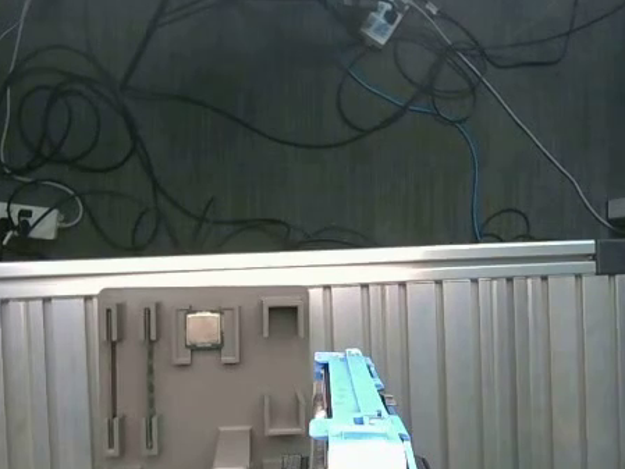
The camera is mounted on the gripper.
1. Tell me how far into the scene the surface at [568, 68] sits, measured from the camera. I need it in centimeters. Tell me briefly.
Measured from the camera, the surface at [568, 68] is 145cm away.
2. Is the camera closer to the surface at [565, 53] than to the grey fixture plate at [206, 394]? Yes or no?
no
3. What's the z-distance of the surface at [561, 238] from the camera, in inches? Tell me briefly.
From the viewpoint of this photo, the surface at [561, 238] is 56in away.
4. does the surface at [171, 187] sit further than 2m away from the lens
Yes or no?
no
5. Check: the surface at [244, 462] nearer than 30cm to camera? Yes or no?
no
